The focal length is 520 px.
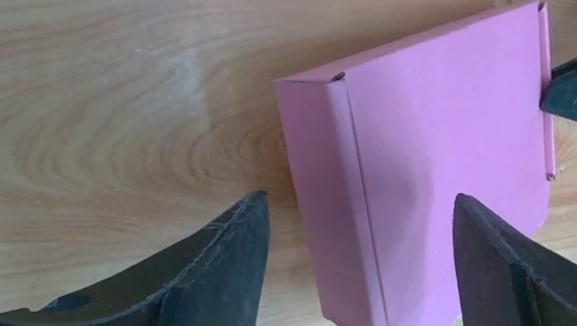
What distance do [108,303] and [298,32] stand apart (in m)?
0.120

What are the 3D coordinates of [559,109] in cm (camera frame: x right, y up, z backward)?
(11.3, 2.2, -20.3)

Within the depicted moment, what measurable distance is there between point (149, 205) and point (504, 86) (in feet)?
0.427

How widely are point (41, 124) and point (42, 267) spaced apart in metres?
0.040

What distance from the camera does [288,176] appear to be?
0.184 meters

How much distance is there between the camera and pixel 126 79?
0.152m

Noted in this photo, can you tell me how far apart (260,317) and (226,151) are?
0.063 metres

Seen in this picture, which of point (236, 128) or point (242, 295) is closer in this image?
point (242, 295)

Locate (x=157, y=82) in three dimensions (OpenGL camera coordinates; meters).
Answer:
(-0.037, 0.024, -0.156)

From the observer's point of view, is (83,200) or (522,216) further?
(522,216)

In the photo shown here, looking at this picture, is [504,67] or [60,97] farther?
[504,67]

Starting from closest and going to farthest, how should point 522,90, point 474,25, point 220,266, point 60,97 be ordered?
1. point 220,266
2. point 60,97
3. point 474,25
4. point 522,90

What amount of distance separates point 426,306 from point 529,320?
0.090m

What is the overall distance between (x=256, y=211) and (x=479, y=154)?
9.0 centimetres

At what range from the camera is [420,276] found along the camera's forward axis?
0.161m

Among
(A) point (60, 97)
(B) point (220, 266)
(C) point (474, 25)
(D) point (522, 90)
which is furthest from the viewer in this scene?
(D) point (522, 90)

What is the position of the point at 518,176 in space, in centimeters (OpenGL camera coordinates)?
(9.4, -0.6, -20.0)

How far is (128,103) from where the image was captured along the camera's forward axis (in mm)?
154

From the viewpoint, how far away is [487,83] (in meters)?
0.176

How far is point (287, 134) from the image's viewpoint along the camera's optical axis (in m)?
0.142

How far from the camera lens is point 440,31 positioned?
166 millimetres

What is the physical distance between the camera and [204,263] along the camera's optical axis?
9.6cm

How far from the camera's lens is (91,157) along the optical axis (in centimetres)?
15.2
